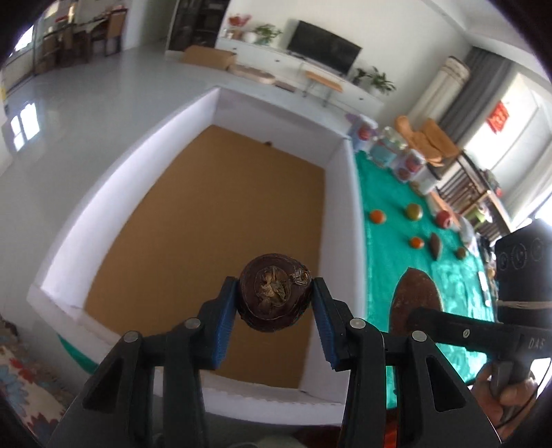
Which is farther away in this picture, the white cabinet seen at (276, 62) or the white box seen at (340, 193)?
The white cabinet, by depth.
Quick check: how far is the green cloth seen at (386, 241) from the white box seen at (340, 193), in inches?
My estimate is 7.2 in.
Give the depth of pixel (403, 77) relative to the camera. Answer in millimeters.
It's 1942 mm away.
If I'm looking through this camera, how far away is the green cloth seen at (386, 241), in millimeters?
About 431 mm.
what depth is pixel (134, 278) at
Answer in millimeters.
Maybe 218 mm.
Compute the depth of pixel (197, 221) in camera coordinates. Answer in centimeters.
I'd say 29.5 cm.
